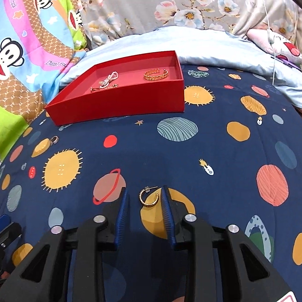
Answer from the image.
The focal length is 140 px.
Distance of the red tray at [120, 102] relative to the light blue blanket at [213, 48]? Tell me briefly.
Approximately 0.472 m.

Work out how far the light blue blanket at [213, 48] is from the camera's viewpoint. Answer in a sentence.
Its depth is about 0.401 m.

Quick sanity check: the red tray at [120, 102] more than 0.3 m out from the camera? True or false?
False.

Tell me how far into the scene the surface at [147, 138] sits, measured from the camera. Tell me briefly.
Somewhere near 0.173 m.

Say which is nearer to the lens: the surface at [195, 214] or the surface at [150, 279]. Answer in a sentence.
The surface at [150, 279] is closer to the camera.

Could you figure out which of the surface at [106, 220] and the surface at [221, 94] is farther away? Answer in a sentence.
I think the surface at [221, 94].

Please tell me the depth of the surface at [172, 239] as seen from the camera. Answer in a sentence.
The surface at [172, 239] sits about 0.065 m away.

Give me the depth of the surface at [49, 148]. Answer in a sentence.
I'd say 0.199 m.

